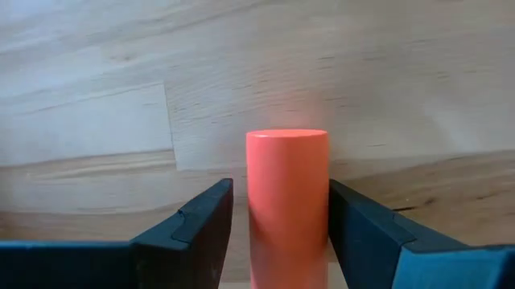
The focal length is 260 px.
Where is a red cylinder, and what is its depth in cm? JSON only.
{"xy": [286, 152], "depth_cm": 7.7}
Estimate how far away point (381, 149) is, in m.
0.093
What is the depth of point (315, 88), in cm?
9.6
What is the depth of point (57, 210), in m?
0.144
